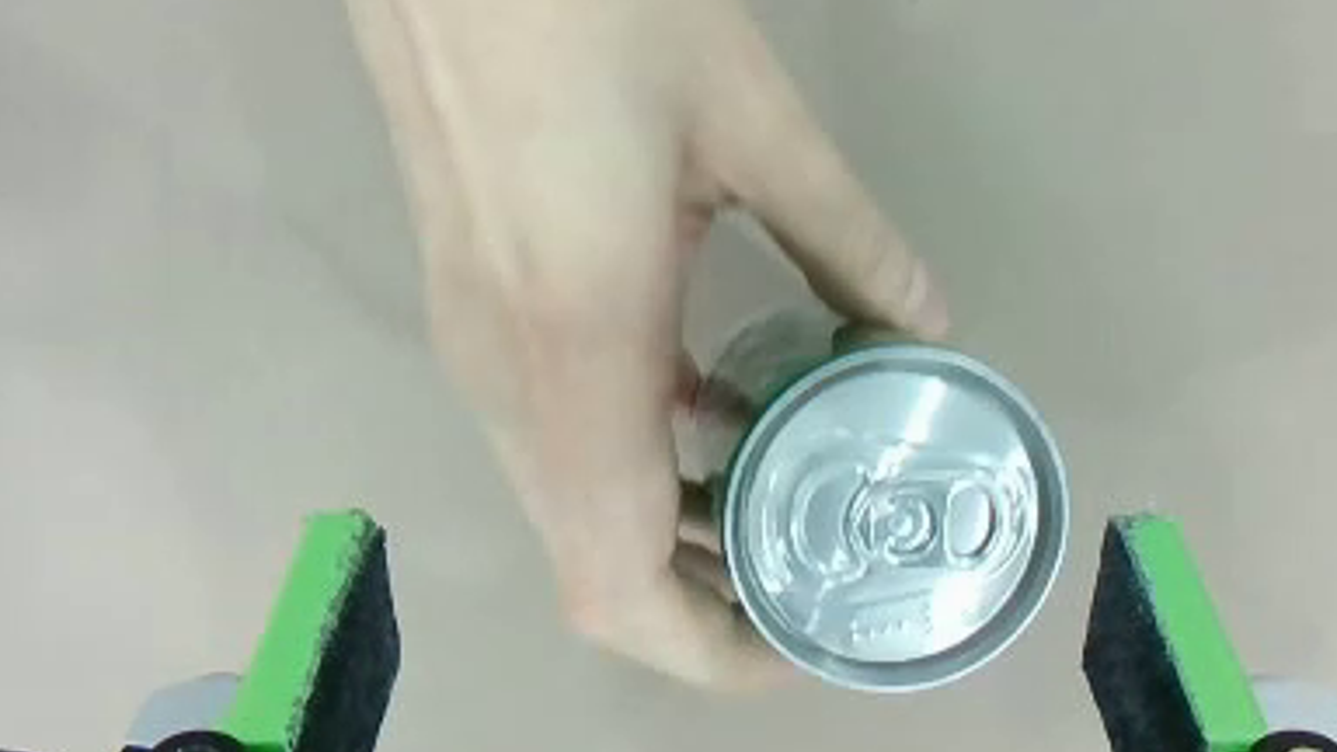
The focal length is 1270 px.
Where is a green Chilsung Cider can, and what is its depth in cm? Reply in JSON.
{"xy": [886, 475], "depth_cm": 19.6}
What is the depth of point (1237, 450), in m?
0.34
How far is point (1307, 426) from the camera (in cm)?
34.4
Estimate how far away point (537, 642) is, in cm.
32.2
